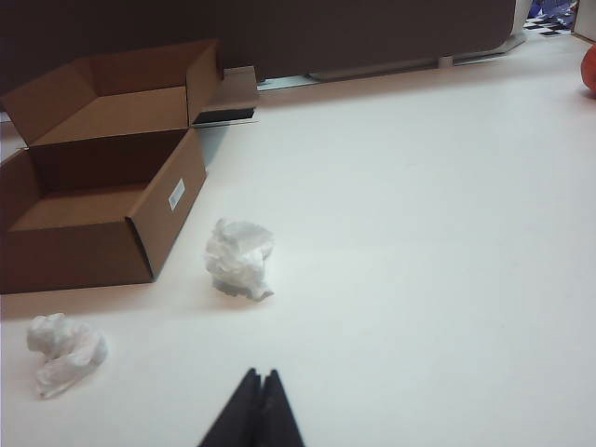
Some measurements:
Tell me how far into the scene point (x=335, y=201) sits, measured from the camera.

414 mm

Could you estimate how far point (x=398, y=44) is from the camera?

694 mm

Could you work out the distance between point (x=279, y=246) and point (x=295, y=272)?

39 mm

